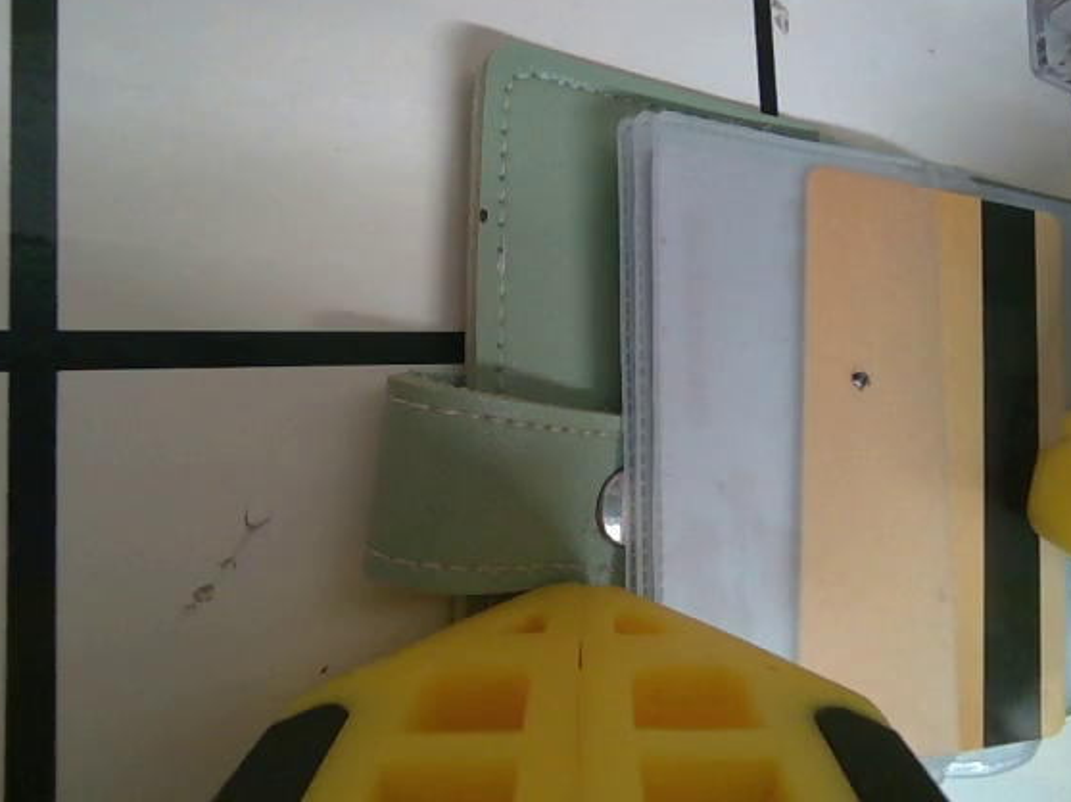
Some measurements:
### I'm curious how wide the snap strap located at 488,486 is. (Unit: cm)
The snap strap located at 488,486: about 2.6 cm.

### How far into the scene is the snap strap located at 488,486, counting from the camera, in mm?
It's 84 mm away.

